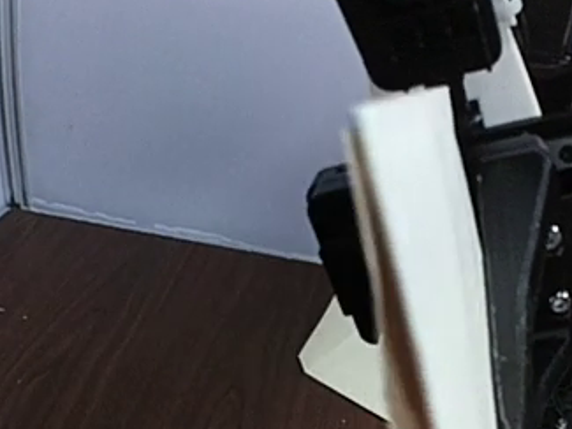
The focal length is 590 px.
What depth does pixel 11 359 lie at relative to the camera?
1.817ft

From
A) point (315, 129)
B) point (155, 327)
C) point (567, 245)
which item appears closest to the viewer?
point (567, 245)

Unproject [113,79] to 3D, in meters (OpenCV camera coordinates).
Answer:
(-0.236, -0.185, 0.776)

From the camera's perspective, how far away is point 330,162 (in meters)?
0.759

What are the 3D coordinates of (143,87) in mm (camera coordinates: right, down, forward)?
(-192, -172, 771)

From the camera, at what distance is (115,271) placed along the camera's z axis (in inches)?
28.03

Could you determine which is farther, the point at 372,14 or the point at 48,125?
the point at 48,125

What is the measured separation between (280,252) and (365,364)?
25.4cm

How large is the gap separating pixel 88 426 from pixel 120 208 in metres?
0.425

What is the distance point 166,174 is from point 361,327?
0.660 m

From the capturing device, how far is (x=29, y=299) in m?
0.644

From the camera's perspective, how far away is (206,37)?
2.376 feet

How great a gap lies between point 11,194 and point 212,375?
1.650 ft

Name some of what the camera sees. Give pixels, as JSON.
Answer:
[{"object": "sheet", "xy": [439, 405]}]

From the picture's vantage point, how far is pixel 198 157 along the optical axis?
79.8 centimetres

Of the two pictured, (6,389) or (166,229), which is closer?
(6,389)

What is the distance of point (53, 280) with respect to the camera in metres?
0.683

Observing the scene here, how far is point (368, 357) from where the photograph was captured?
604 millimetres
